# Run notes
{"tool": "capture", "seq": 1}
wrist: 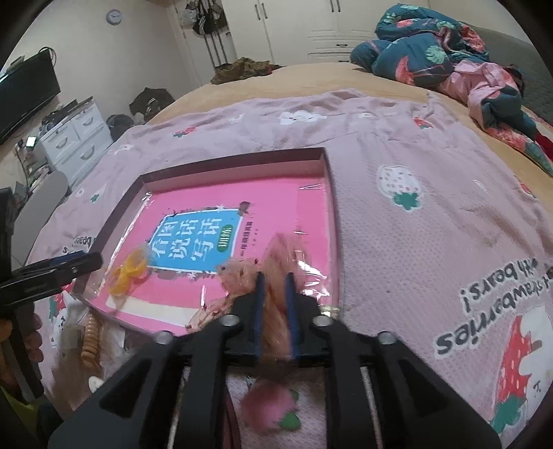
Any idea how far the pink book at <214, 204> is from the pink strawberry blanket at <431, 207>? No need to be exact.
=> Approximately 10 in.
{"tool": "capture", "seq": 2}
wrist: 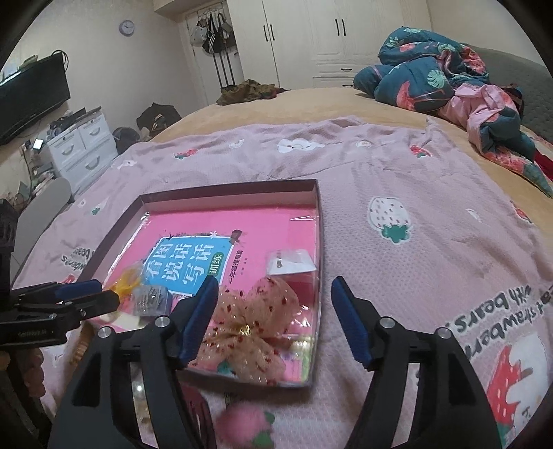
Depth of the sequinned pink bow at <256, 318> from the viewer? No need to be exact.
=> It's 6 in away.
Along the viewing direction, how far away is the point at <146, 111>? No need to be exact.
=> Roughly 70 in from the viewpoint.
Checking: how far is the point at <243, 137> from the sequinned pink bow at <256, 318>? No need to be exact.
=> That's roughly 18 in.
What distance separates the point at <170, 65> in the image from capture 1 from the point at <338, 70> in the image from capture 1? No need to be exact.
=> approx 100 in
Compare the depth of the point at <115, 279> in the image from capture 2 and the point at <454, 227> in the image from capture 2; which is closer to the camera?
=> The point at <454, 227> in the image from capture 2 is closest.
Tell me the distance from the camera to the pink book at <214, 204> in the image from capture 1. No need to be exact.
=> Roughly 11 in.
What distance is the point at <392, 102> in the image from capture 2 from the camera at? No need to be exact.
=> I'd say 30 in.
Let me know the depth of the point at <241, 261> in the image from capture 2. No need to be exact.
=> Looks like 9 in.
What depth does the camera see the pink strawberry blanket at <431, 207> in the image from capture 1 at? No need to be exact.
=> Around 7 in.
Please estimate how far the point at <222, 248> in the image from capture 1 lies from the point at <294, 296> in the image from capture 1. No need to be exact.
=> ~5 in
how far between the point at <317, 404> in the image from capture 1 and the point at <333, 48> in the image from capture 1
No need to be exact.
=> The distance is about 106 in.
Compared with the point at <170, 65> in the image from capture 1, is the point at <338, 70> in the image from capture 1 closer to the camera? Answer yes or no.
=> yes
